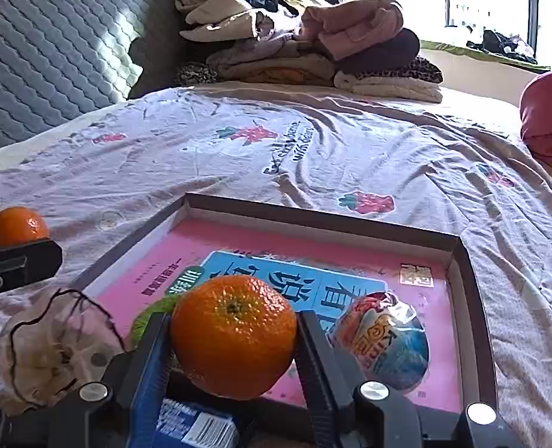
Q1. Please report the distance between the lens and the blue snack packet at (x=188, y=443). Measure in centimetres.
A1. ~15.3cm

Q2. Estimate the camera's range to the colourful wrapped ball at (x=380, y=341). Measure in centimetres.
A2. ~19.3cm

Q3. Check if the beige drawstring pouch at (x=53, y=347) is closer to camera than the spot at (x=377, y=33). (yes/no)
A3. yes

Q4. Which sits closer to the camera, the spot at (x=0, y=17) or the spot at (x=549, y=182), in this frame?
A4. the spot at (x=549, y=182)

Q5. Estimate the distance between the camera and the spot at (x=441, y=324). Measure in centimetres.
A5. ~26.6cm

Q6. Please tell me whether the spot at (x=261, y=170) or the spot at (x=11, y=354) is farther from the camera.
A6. the spot at (x=261, y=170)

